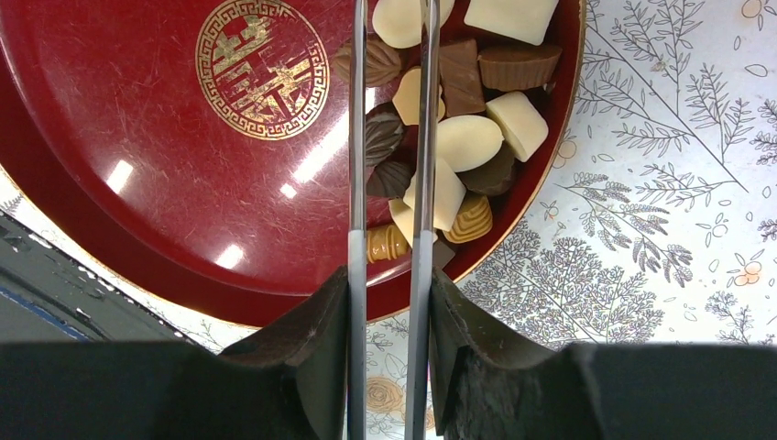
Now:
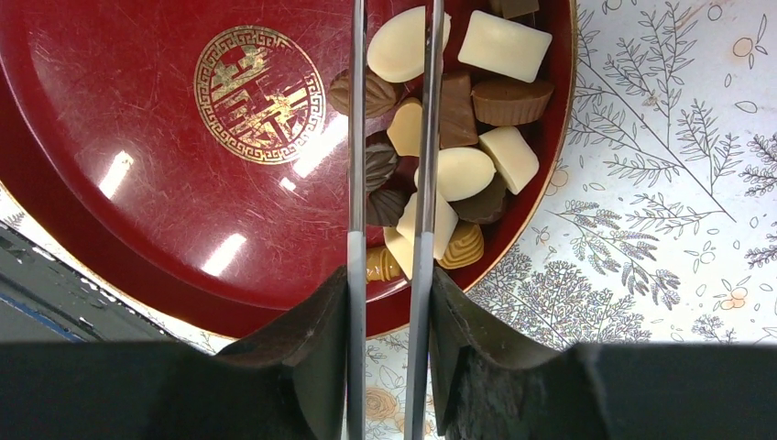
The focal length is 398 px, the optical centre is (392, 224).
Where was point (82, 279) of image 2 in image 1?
[80, 267]
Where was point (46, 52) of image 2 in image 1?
[44, 27]
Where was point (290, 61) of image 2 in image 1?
[294, 31]
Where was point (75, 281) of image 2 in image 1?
[72, 270]
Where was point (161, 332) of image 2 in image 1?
[161, 322]
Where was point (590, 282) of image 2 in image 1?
[600, 260]
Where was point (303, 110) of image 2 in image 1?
[307, 82]
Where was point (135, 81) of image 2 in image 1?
[135, 55]
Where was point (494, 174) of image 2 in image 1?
[502, 142]
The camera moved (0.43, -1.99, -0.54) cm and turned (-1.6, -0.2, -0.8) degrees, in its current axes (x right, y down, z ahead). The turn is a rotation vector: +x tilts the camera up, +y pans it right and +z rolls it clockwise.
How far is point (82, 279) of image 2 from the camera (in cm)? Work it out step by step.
In image 1: (80, 267)
Lens distortion: small
Corrected for the turn = (80, 267) rotated by (1.6, 0.2, 0.8) degrees = (83, 251)
Parallax in y = 251 - 279 = -28 px
Pixels from centre = 251 - 224 = 27 px
Depth = (focal length * move down - pixels from centre * move ahead) / parallax = (398 * (-1.99) - 27 * (-0.54)) / (-28) = (-792.02 - (-14.58)) / (-28) = -777.44 / (-28) = 27.8 cm
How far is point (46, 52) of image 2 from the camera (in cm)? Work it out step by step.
In image 1: (44, 27)
Lens distortion: small
Corrected for the turn = (44, 27) rotated by (1.6, 0.2, 0.8) degrees = (44, 9)
Parallax in y = 9 - 52 = -43 px
Pixels from centre = 9 - 224 = -215 px
Depth = (focal length * move down - pixels from centre * move ahead) / parallax = (398 * (-1.99) - (-215) * (-0.54)) / (-43) = (-792.02 - 116.1) / (-43) = -908.12 / (-43) = 21.1 cm
